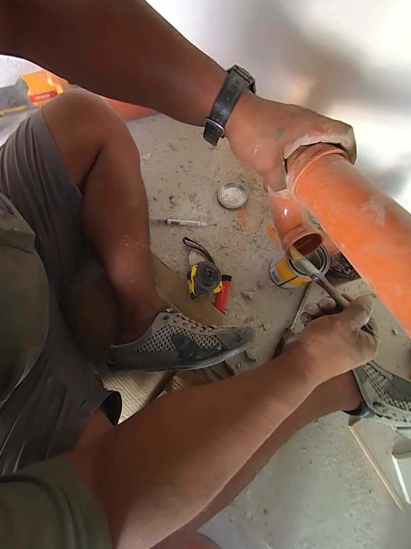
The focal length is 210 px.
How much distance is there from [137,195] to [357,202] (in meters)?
0.334

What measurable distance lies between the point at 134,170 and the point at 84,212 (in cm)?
12.0

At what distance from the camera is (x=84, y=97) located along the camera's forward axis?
334 millimetres

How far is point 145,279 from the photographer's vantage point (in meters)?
0.411

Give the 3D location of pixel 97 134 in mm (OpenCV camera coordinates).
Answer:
(-172, -222, 339)

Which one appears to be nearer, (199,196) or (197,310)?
(197,310)

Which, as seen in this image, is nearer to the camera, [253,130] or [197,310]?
[253,130]

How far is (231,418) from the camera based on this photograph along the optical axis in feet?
0.686

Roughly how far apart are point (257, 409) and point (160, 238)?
1.304 ft

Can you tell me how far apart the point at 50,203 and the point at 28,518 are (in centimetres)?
36.6

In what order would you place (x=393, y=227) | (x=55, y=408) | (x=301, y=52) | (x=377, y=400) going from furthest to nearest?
1. (x=301, y=52)
2. (x=377, y=400)
3. (x=55, y=408)
4. (x=393, y=227)

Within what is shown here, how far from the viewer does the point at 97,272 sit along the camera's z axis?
478 millimetres

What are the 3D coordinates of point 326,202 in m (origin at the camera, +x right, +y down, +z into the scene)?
(0.117, -0.070, 0.209)

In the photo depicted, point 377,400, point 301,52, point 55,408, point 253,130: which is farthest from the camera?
point 301,52

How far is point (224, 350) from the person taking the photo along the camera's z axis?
346 millimetres

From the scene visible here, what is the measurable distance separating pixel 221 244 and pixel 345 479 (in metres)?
0.509

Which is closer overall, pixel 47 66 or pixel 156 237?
pixel 47 66

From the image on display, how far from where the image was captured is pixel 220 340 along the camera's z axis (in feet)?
1.160

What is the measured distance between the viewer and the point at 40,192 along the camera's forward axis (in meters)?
0.341

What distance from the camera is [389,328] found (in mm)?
468

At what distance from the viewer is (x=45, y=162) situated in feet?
1.061

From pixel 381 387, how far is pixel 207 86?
492 mm

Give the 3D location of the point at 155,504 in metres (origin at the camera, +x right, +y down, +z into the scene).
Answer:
(-0.040, 0.185, 0.173)
